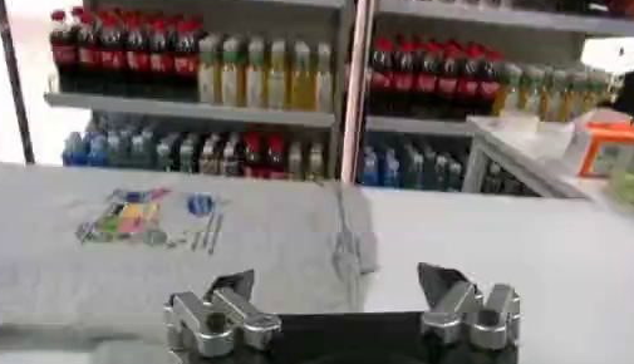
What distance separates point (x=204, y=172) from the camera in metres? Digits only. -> 1.39
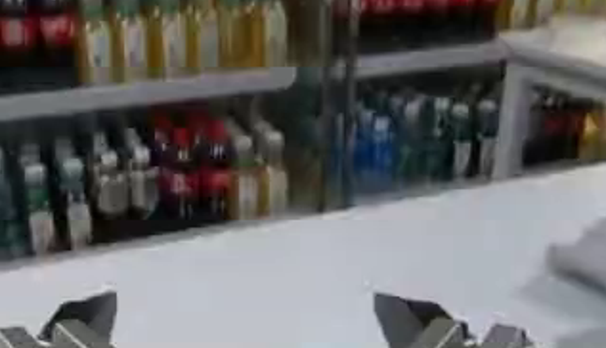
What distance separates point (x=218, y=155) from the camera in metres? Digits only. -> 1.30
